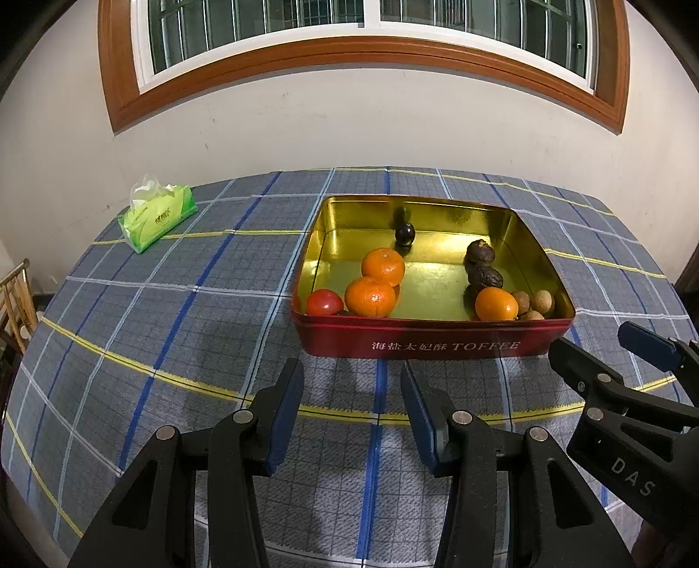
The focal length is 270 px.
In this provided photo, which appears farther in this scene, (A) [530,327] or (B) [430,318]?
(B) [430,318]

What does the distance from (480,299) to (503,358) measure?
56 millimetres

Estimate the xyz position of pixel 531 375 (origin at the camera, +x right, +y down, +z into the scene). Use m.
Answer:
(0.156, 0.069, 0.187)

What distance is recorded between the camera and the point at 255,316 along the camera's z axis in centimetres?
24.3

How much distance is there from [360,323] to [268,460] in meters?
0.124

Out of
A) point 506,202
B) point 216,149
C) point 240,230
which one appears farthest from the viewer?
point 216,149

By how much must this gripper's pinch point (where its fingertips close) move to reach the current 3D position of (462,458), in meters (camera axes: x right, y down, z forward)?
(0.030, 0.008, -0.073)

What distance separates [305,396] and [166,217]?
377mm

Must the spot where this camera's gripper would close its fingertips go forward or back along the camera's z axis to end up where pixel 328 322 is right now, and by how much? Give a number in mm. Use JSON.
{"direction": "forward", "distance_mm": 50}

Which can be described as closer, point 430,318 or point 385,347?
point 385,347

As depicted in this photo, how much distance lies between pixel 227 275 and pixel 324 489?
0.794 ft

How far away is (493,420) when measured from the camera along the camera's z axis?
166 millimetres

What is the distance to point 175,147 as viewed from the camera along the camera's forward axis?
0.542 m

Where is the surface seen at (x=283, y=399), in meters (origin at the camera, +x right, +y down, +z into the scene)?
(-0.023, 0.035, 0.084)

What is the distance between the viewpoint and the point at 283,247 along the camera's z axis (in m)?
0.315

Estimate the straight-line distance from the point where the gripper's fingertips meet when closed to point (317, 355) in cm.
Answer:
8.8

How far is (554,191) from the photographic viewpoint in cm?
45.3

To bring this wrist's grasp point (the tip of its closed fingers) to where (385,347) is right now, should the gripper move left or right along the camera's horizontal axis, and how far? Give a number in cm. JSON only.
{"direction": "right", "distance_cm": 2.6}

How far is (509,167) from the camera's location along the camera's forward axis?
0.564 metres

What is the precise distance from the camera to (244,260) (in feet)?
0.996

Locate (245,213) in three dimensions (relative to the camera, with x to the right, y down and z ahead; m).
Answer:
(-0.162, -0.128, 0.381)

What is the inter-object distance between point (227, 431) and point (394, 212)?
29.0cm

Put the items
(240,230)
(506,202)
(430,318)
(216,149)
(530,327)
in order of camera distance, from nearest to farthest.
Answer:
(530,327) → (430,318) → (240,230) → (506,202) → (216,149)

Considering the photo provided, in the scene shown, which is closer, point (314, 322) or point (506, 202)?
point (314, 322)

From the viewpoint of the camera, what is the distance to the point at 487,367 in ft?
0.649

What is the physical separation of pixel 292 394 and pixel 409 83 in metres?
0.637

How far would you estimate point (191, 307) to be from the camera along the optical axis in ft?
0.835
